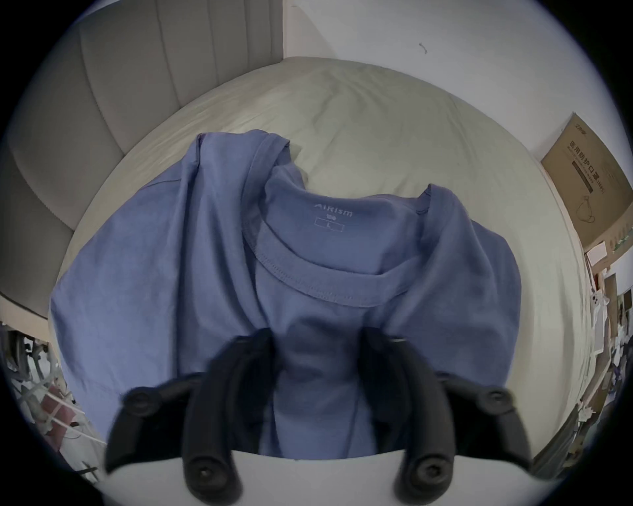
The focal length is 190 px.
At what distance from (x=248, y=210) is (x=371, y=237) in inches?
4.06

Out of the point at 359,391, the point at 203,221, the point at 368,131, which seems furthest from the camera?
the point at 368,131

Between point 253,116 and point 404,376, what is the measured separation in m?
0.291

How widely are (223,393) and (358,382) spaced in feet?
0.318

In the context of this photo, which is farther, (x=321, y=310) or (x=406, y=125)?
(x=406, y=125)

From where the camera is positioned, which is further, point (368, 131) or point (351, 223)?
point (368, 131)

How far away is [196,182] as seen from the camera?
0.531 ft

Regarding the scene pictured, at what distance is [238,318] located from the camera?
0.125m

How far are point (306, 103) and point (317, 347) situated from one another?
0.291 m

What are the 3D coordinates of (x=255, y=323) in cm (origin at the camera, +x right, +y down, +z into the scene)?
(-4.5, 5.2, 12.8)

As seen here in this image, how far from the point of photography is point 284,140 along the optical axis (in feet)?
0.585

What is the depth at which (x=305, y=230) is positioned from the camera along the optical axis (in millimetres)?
149

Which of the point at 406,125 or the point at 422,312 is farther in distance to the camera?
the point at 406,125

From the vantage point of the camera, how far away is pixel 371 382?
0.337 ft

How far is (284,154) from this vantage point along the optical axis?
0.178 metres

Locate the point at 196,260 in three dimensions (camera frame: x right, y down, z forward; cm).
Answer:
(-10.2, 0.5, 13.9)

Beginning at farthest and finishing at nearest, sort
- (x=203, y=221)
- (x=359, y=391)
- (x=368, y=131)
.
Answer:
(x=368, y=131) → (x=203, y=221) → (x=359, y=391)

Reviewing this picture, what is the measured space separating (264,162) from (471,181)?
9.21 inches

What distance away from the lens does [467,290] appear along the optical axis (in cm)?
12.7

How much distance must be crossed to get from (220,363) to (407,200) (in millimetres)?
191

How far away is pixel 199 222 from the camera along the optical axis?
5.74 inches

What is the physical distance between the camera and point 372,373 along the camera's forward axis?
10.3cm

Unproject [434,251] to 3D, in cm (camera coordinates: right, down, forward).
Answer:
(9.5, -0.2, 13.4)
